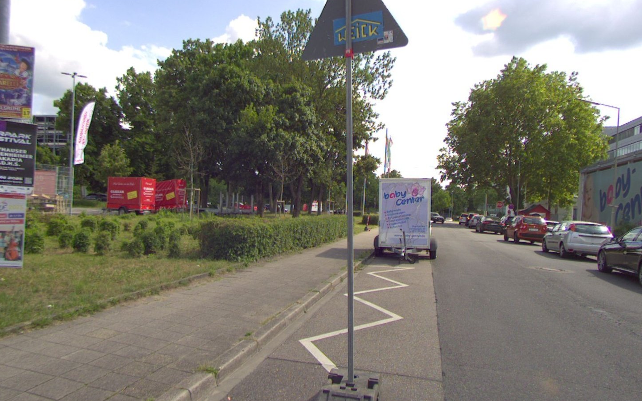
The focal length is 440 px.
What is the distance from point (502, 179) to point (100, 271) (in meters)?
70.4

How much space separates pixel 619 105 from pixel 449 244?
16.0 meters

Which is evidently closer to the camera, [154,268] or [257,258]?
[154,268]

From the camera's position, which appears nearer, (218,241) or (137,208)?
(218,241)

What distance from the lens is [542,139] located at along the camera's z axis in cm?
5433

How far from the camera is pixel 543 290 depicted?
359 inches

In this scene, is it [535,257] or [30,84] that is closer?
[30,84]

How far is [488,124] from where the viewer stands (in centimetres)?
5575

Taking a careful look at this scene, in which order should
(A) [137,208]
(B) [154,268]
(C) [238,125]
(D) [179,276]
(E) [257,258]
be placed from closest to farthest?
(D) [179,276]
(B) [154,268]
(E) [257,258]
(A) [137,208]
(C) [238,125]

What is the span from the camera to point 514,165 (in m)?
60.0

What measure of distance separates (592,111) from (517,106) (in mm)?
9302

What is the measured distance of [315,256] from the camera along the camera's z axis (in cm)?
1263

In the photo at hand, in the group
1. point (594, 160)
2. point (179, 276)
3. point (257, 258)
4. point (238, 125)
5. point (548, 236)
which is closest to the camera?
point (179, 276)

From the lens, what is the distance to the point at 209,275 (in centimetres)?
809

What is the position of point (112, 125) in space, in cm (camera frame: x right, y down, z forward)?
(-3332, -1153, 6797)

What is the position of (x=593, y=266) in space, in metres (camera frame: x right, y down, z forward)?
(8.56, 2.01, 14.61)

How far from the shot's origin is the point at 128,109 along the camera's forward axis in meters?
70.0

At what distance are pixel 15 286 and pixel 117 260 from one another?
2761 millimetres

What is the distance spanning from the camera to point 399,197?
13.9 meters

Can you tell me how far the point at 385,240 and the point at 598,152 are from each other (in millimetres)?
55383

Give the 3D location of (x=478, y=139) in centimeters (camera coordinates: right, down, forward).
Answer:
(1932, -725, 5615)

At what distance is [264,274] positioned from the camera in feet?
28.9

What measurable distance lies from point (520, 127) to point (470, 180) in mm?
10612
